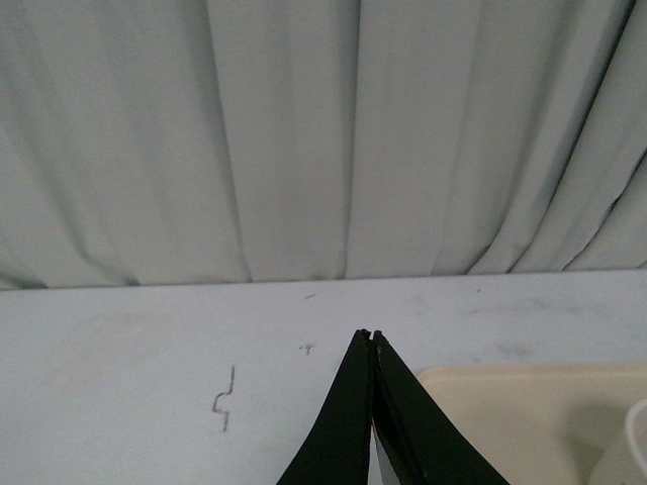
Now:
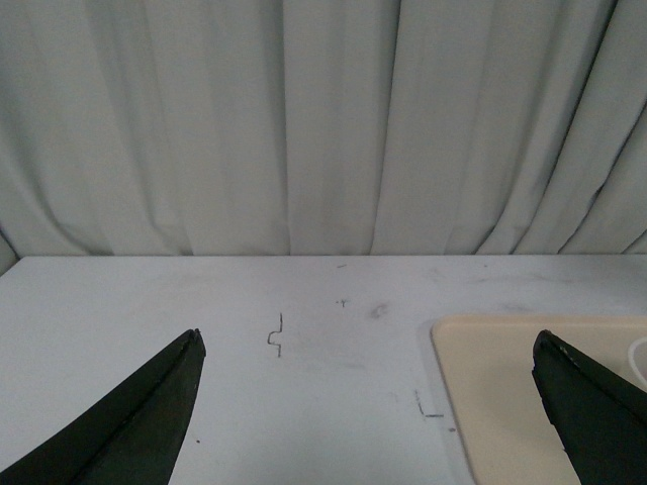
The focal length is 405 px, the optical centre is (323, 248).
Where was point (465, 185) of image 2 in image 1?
[453, 202]
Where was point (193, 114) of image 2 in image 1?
[106, 131]
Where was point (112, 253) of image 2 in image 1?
[45, 285]
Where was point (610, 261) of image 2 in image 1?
[624, 279]
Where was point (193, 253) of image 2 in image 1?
[139, 282]
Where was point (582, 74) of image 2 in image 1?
[600, 64]
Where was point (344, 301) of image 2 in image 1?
[309, 346]
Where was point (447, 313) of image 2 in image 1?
[431, 360]
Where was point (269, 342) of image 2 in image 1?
[215, 409]
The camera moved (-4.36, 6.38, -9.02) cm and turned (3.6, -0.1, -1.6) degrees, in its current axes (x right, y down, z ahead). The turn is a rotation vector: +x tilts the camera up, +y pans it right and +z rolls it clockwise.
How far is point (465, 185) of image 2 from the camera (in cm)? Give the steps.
Same point in image 1: (453, 202)
Lens distortion: small
With the camera's turn undone = (453, 202) rotated by (-3.6, 0.1, 1.6) degrees = (454, 231)
Parallax in y = 231 - 185 = 46 px
Pixels from centre = 231 - 248 = -17 px
Depth = (focal length × move down - pixels from centre × move ahead) / parallax = (405 × 6.38 - (-17) × (-9.02)) / 46 = (2583.9 - 153.34) / 46 = 2430.56 / 46 = 52.8 cm
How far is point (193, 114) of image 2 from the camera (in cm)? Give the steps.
Same point in image 1: (106, 131)
Lens distortion: small
With the camera's turn undone = (106, 131) rotated by (-3.6, 0.1, 1.6) degrees = (113, 152)
Parallax in x = 113 - 193 = -80 px
Pixels from centre = 113 - 323 = -210 px
Depth = (focal length × move right - pixels from centre × move ahead) / parallax = (405 × (-4.36) - (-210) × (-9.02)) / (-80) = (-1765.8 - 1894.2) / (-80) = -3660 / (-80) = 45.8 cm
